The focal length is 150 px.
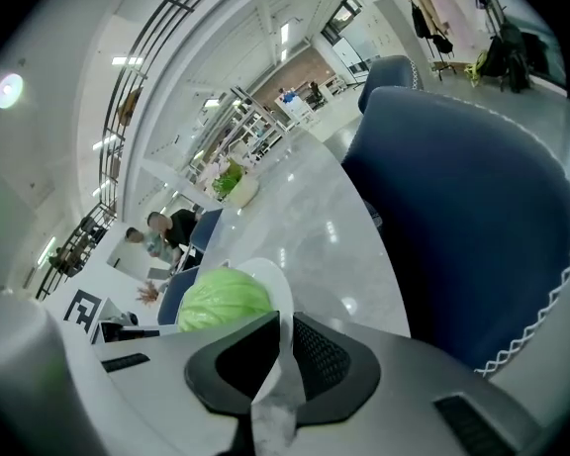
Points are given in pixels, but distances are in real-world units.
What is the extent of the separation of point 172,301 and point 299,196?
70.4cm

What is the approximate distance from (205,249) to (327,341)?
2.795ft

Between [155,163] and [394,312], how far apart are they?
3715mm

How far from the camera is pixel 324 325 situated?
78 millimetres

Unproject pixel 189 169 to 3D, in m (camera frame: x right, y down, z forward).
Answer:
(-2.073, -1.307, 2.850)

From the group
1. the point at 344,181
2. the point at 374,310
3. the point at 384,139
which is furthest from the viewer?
the point at 344,181

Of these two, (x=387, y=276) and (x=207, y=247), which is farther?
(x=207, y=247)

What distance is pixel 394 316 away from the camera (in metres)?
0.098

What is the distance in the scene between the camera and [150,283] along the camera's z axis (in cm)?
100.7

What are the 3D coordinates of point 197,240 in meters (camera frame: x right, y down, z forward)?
(-0.517, 0.070, 0.803)

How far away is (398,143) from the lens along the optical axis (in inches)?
6.26

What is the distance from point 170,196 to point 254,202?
5573mm

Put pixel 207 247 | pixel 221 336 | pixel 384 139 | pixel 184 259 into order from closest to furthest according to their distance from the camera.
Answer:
pixel 221 336 → pixel 384 139 → pixel 207 247 → pixel 184 259

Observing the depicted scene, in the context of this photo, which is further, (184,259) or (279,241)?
(184,259)

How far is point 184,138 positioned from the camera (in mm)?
2061

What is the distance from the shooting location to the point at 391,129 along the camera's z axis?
16.0 centimetres

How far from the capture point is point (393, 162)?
0.185 meters

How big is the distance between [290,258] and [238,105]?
2.784 meters

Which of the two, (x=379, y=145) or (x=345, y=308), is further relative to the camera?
(x=379, y=145)

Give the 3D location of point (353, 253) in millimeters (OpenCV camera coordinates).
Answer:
(80, 29, 163)

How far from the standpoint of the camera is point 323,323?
81 mm

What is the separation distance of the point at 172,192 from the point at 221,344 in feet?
19.578

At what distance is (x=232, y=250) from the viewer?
44.0 cm
